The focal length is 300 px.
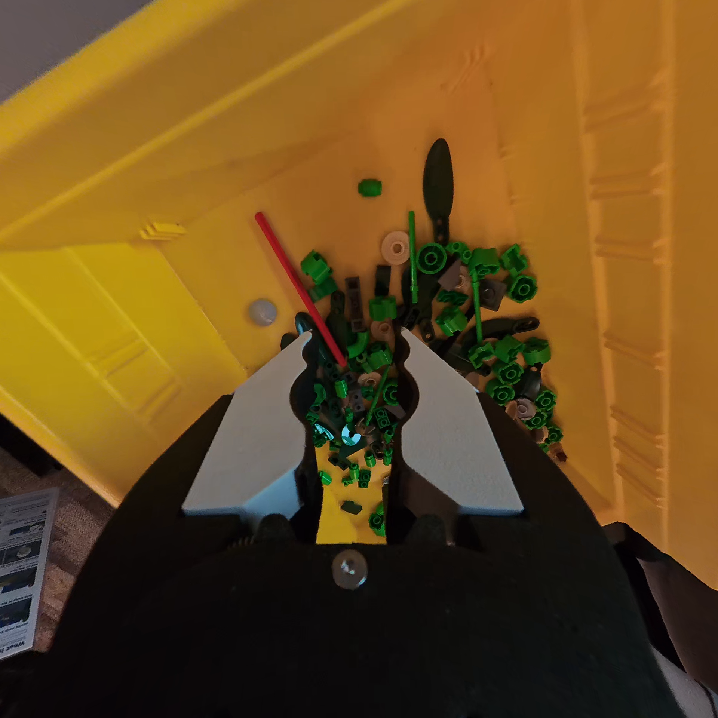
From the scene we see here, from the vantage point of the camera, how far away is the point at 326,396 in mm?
199

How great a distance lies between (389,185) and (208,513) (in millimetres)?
159

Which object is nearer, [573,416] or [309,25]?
[309,25]

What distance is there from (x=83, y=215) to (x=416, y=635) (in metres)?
0.144

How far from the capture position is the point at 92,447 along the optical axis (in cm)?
10.0

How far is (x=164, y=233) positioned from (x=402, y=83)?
4.87 inches

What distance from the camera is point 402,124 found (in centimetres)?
14.4

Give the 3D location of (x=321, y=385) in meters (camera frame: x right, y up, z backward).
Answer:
(-0.024, -0.017, -0.193)

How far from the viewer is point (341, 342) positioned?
0.184 m

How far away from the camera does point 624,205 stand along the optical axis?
10.8 cm

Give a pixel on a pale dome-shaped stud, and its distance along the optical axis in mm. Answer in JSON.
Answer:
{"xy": [263, 312], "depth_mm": 175}

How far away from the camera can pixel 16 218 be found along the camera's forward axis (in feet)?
0.276

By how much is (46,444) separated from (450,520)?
0.118 meters

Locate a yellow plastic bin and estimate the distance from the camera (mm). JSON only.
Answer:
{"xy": [194, 163], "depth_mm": 101}

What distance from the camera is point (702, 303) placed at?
100mm

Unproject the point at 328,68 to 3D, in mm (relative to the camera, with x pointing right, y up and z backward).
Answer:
(-9, 83, -86)

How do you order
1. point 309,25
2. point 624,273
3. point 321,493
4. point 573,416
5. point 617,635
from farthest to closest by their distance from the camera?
point 321,493 > point 573,416 > point 624,273 > point 309,25 > point 617,635

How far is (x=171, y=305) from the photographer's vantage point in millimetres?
155

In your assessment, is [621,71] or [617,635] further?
[621,71]
